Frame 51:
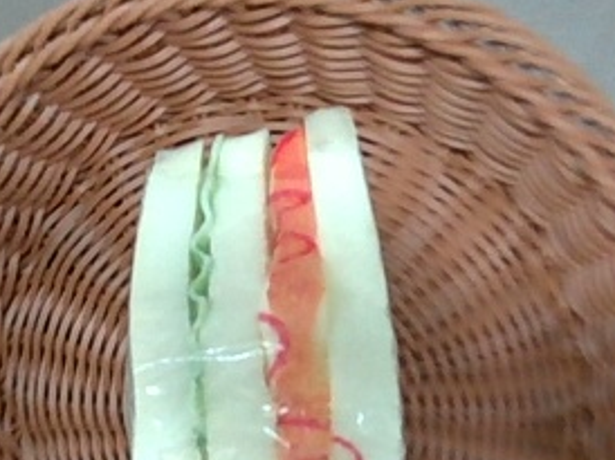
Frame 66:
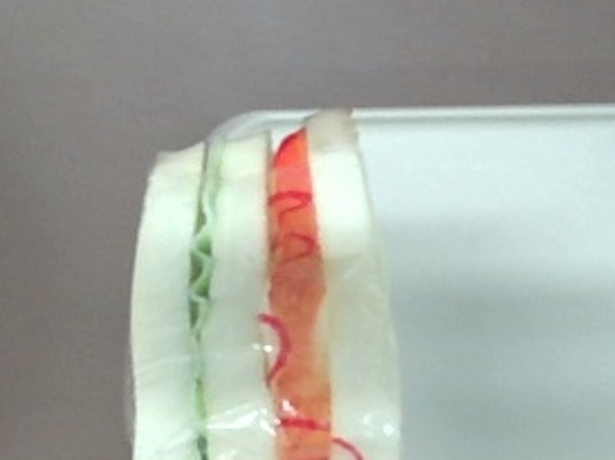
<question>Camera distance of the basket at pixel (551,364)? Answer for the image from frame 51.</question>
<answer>30.2cm.</answer>
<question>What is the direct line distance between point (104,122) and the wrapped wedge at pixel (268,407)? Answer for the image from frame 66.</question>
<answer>29.7cm.</answer>
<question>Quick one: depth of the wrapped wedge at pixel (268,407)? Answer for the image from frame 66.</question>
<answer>14.4cm.</answer>
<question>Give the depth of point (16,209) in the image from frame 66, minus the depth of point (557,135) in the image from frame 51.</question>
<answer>16.8cm.</answer>
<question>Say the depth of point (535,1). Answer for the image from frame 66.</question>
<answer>40.0cm.</answer>
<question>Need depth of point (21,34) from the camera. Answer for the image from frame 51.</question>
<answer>27.6cm.</answer>
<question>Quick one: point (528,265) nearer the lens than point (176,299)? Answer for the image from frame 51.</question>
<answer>No.</answer>
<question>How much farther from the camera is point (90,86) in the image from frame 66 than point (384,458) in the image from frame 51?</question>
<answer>27.1cm.</answer>
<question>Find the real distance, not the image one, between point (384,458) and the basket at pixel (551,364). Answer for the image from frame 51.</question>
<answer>17.4cm.</answer>
